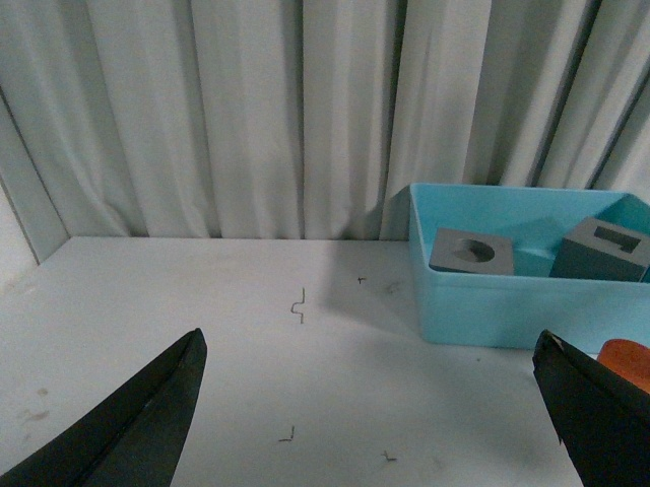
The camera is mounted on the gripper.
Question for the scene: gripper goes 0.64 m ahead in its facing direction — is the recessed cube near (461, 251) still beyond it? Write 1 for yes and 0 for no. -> 0
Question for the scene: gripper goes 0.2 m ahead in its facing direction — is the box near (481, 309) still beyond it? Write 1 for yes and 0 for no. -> 1
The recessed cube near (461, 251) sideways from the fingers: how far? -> I'd say 15.6 cm to the right.
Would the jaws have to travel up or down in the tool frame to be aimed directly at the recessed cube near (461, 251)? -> It's down in the gripper's frame.
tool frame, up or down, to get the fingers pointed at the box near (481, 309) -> It's down.
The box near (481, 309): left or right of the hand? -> right
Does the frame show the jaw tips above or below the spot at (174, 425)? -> The jaw tips appear above the spot at (174, 425) in the frame.
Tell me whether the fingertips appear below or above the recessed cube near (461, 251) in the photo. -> In the photo, the fingertips are below the recessed cube near (461, 251).
